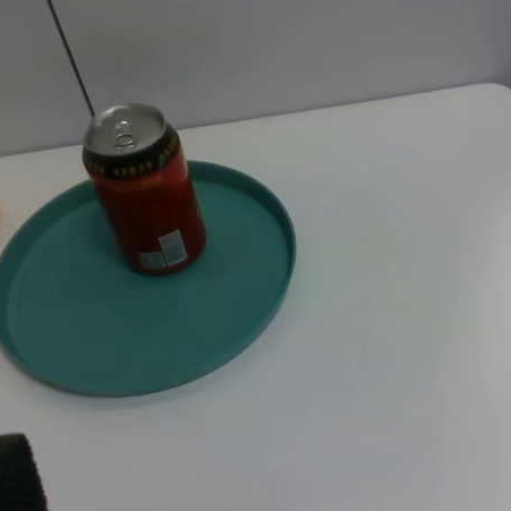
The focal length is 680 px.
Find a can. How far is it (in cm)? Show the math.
Pixel: (144, 193)
Opposite edges: (112, 106), (182, 267)
Size in the image = sqrt((182 - 112)^2 + (267 - 106)^2) = 176 px
True size: about 11.7 cm
Distance from the camera = focal length * true size / size in the image = 680 * 11.7 / 176 = 45.2 cm
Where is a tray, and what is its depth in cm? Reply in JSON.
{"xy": [75, 329], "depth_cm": 46.1}
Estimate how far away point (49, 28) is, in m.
0.538
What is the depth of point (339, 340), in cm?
43.6
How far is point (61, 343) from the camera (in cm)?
45.1
